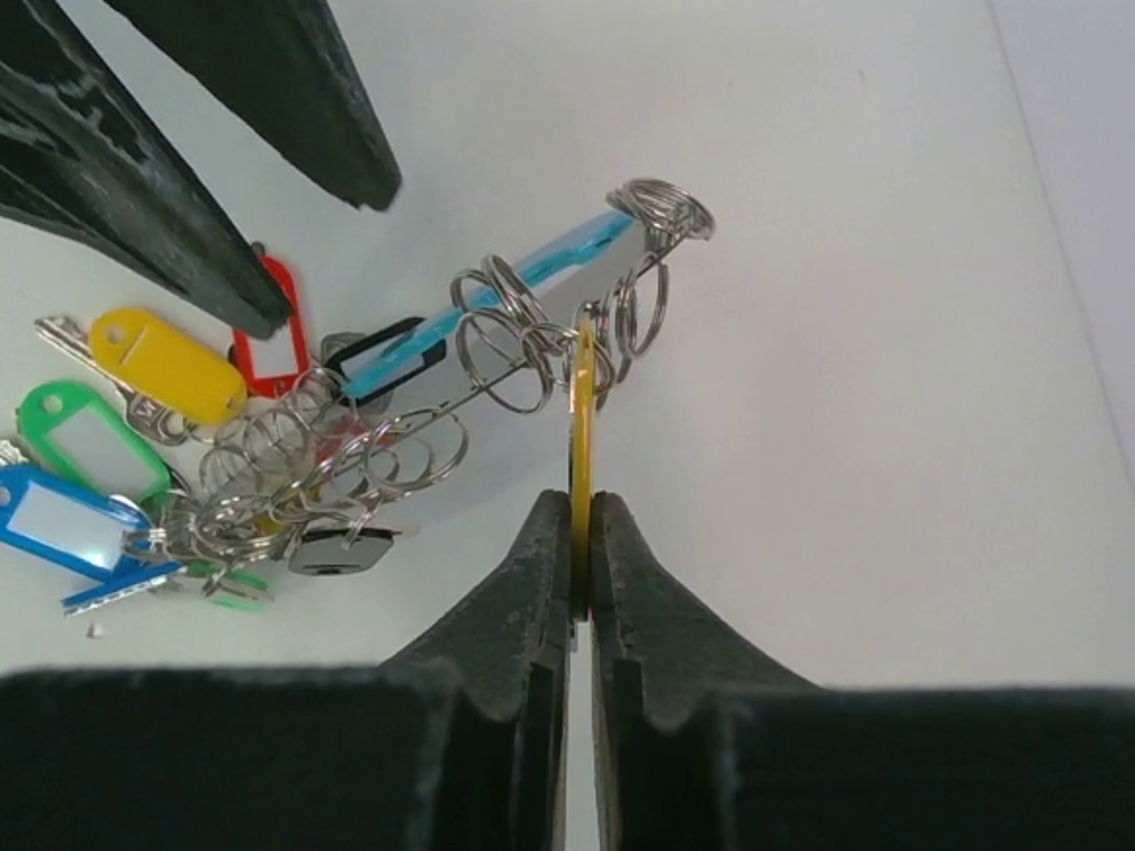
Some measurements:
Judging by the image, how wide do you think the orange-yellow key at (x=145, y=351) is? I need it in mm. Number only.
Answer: 21
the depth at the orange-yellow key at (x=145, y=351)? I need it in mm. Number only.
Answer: 255
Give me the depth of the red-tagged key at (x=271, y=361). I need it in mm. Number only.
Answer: 281
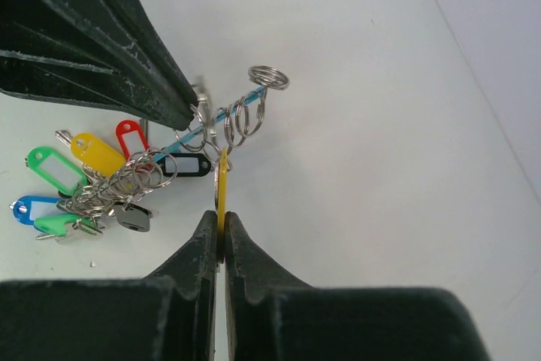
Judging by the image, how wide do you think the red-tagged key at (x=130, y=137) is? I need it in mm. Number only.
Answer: 22
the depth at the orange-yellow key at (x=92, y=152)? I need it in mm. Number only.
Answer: 259
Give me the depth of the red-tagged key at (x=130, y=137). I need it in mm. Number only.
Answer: 284
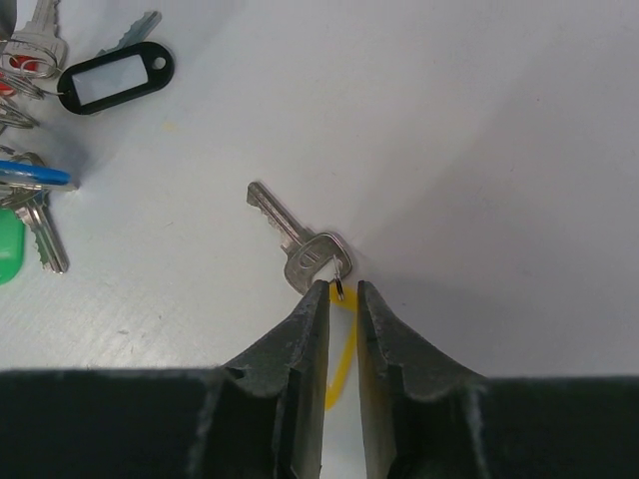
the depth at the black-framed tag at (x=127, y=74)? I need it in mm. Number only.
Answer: 178
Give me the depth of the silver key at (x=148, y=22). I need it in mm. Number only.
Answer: 182
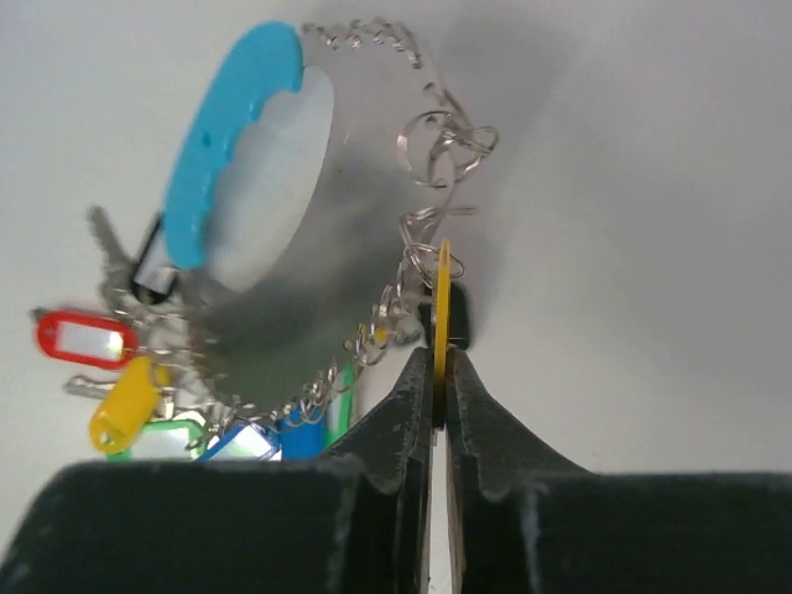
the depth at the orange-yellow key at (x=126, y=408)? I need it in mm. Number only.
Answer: 243
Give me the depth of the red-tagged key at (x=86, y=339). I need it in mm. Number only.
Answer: 249
